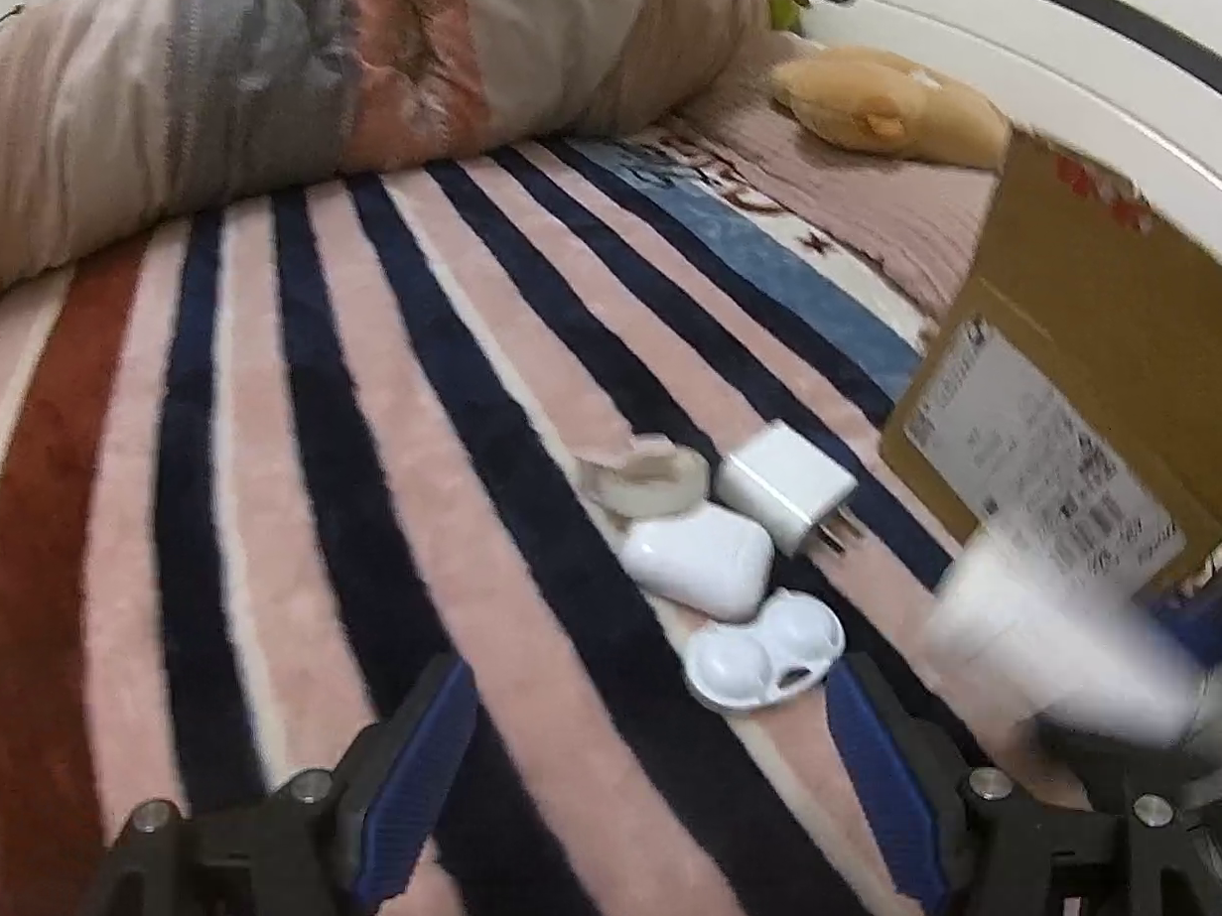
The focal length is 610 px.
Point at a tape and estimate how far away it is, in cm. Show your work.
Position in the image: (643, 476)
Opposite edges: (584, 489), (710, 467)
Span in the image = sqrt((710 - 584)^2 + (489 - 467)^2) = 128 px
Real span: about 5.0 cm
Depth = focal length * real span / span in the image = 610 * 5.0 / 128 = 23.8 cm
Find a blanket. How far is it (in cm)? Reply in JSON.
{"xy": [189, 546], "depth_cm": 18.2}
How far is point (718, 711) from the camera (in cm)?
18.9
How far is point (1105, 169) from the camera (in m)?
0.138
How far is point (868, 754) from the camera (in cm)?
9.2
